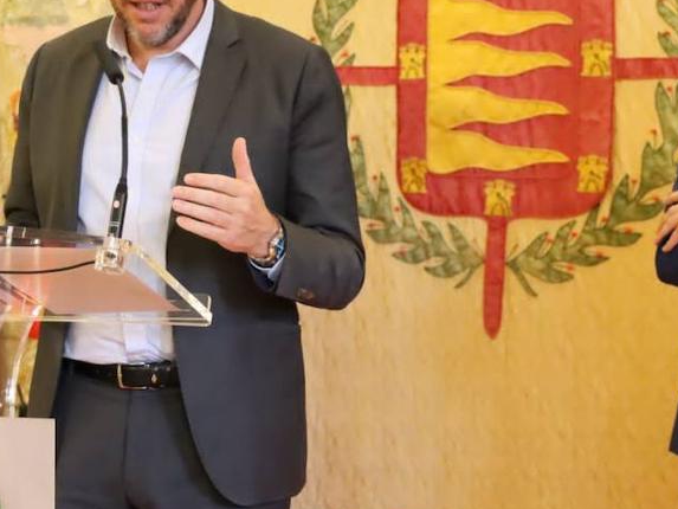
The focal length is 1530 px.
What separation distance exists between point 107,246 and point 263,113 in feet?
2.35

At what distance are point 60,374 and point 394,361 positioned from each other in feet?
4.97

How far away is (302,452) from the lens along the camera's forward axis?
2488 millimetres

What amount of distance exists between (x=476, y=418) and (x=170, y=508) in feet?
5.06

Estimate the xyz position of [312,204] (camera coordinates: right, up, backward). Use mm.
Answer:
(-42, 80, -2435)

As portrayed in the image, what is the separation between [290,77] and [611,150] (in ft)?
4.63

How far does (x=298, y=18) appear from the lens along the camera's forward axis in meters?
3.84

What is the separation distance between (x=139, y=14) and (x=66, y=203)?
1.05 feet

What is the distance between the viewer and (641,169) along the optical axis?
12.1ft

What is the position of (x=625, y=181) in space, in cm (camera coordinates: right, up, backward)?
(68, 17, -369)

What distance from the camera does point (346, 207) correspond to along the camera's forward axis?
2.46 metres

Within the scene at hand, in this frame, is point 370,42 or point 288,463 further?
point 370,42

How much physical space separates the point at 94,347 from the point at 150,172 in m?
0.29

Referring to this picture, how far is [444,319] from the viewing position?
3775 mm

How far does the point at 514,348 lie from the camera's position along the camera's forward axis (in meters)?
3.74

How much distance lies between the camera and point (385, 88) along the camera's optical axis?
3802 mm

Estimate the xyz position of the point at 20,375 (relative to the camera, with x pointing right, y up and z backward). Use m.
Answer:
(-0.83, -0.31, -3.93)

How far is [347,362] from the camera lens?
3835 mm

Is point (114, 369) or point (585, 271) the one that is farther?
point (585, 271)

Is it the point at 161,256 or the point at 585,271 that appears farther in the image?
the point at 585,271

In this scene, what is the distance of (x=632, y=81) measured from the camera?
3.68 m
